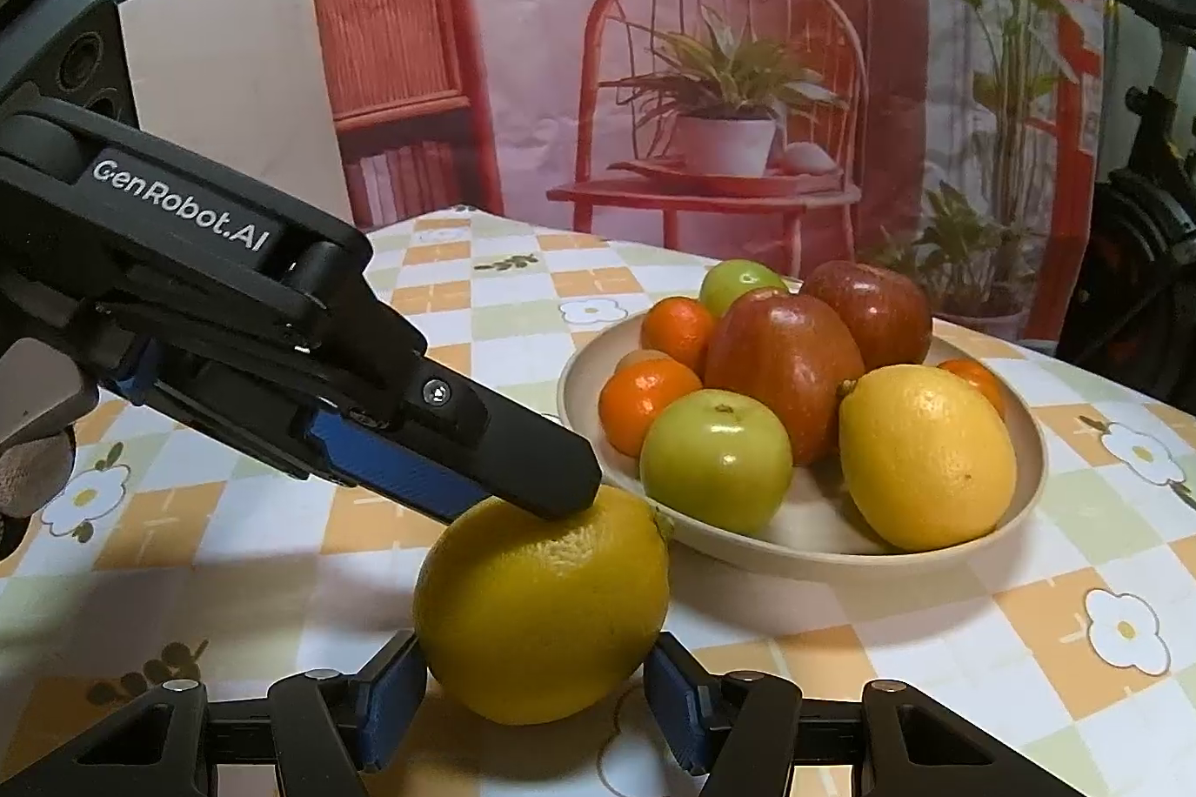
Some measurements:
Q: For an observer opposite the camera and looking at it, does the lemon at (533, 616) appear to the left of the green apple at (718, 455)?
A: no
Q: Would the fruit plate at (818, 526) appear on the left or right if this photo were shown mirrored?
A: left
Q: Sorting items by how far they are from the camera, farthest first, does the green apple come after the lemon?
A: no
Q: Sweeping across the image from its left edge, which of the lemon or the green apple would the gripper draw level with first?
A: the lemon
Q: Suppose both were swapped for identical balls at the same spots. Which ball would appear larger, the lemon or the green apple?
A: the lemon
